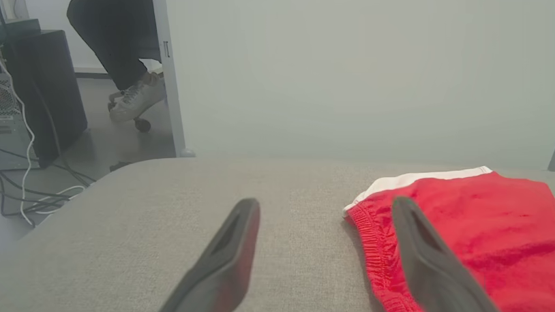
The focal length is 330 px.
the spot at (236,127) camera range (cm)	90
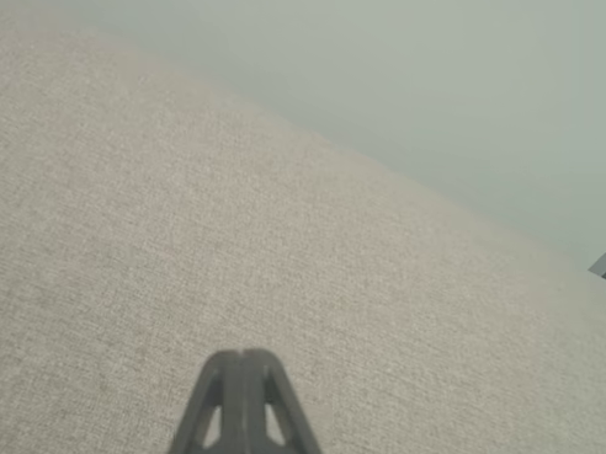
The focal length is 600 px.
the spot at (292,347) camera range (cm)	27
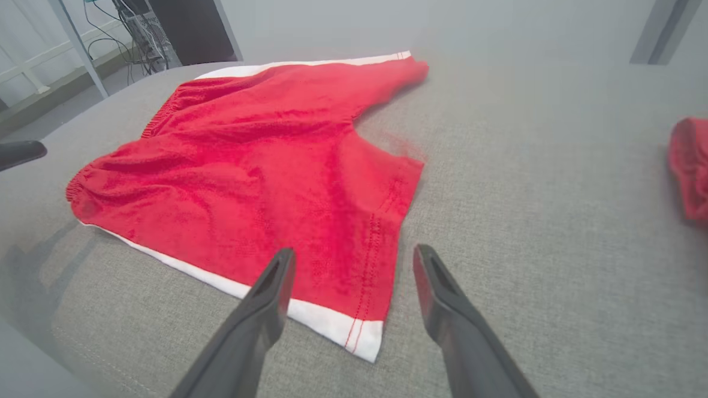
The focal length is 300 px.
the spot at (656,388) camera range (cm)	12
